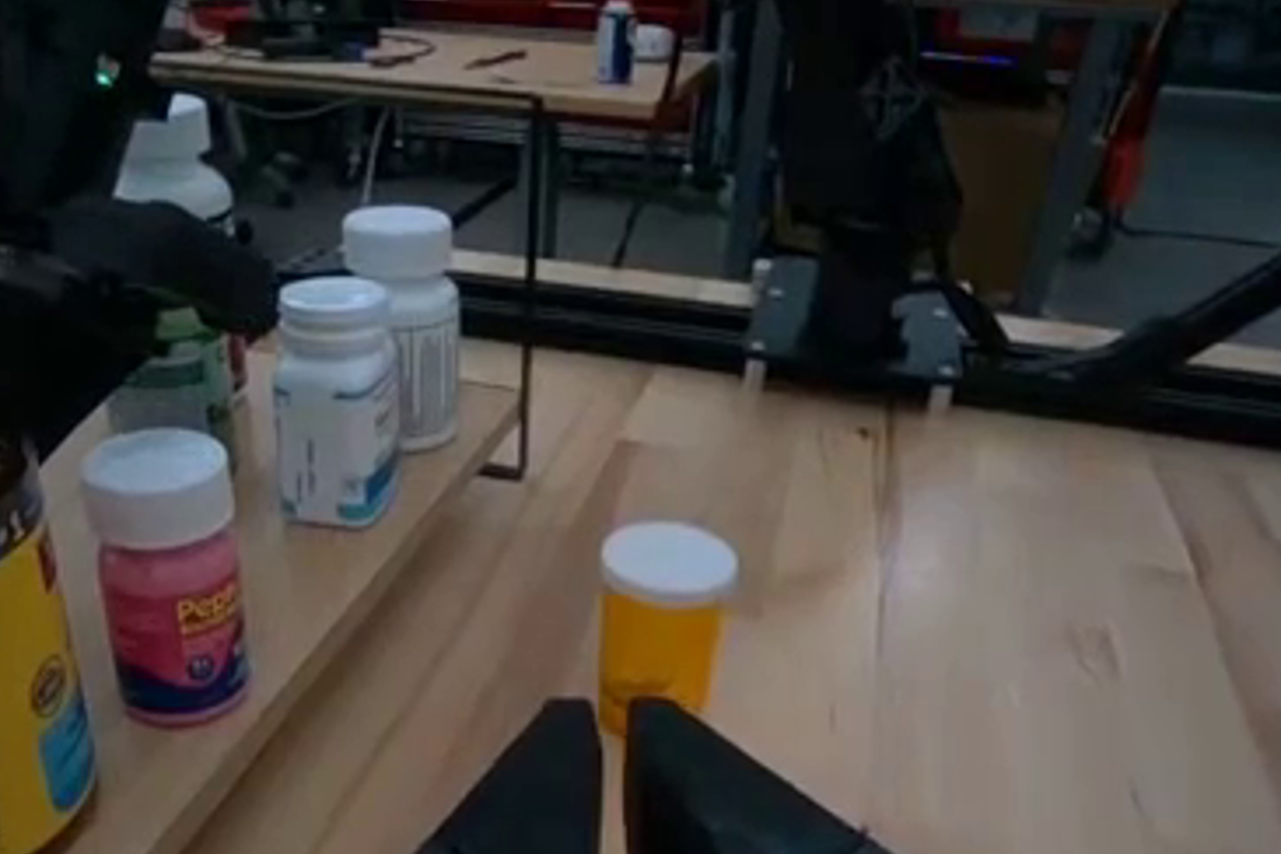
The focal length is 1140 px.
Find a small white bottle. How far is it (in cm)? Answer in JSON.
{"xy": [393, 236], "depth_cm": 44.0}
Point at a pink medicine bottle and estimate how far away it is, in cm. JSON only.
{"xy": [152, 470], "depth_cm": 29.4}
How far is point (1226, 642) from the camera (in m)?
0.466
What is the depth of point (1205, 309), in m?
0.630
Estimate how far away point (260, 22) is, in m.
2.142
